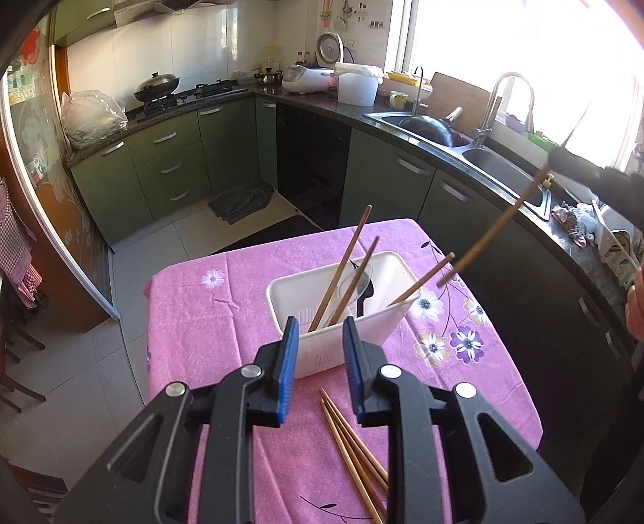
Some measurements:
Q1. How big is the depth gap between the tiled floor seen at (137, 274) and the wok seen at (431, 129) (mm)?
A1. 434 millimetres

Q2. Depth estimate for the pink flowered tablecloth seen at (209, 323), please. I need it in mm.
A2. 359 millimetres

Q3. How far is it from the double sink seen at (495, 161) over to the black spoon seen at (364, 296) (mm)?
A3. 1026 millimetres

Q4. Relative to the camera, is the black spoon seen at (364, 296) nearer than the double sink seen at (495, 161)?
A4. Yes

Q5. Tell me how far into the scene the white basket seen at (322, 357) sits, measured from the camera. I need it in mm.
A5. 263 millimetres

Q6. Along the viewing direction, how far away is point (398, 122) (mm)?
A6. 905 millimetres

